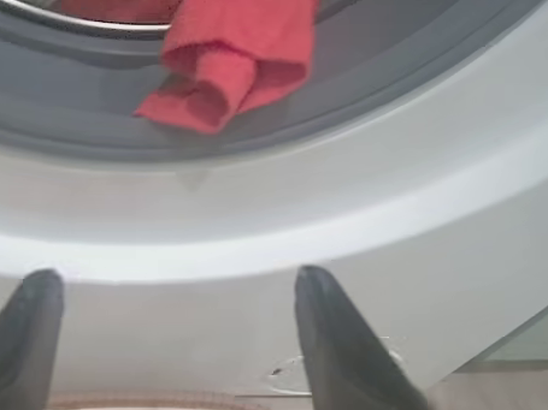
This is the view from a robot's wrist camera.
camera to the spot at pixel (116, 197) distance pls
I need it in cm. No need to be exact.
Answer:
31 cm
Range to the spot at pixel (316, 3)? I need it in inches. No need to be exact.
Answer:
10 in
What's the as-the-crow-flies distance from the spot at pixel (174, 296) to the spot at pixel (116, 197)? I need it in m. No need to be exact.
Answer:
0.08 m
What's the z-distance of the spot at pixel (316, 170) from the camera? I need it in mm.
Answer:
314 mm
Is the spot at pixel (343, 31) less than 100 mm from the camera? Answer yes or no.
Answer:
No
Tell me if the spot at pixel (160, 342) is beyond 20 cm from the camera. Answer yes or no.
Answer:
Yes
